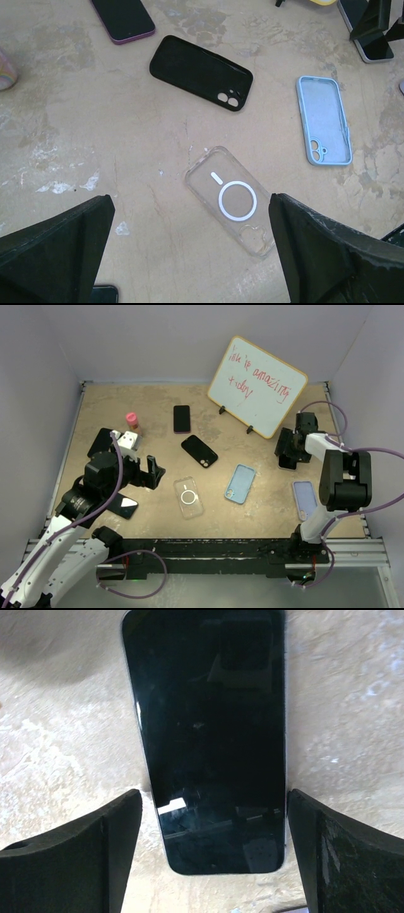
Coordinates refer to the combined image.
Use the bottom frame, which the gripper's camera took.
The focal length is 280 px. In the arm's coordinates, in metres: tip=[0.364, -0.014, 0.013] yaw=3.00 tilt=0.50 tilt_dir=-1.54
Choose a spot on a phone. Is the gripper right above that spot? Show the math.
Phone: at (213, 736)
Going straight down, the gripper lands at: (214, 794)
Error right in the image ≈ -0.001 m
Error up in the image ≈ 0.032 m
Image right, in the arm's axes = (cos(yaw), sin(yaw)) = (cos(3.00), sin(3.00)) = (-0.990, 0.141)
Image up, in the arm's axes = (-sin(yaw), cos(yaw)) = (-0.141, -0.990)
Move = error right · image right + error up · image up = -0.001 · (-0.990, 0.141) + 0.032 · (-0.141, -0.990) = (-0.004, -0.032) m
Goal = tip + move = (0.364, -0.014) + (-0.004, -0.032) = (0.360, -0.046) m
Length of the move = √((-0.004)² + (-0.032)²) = 0.032 m
Lined up (within 0.02 m)? 0.032 ≥ 0.02, so no
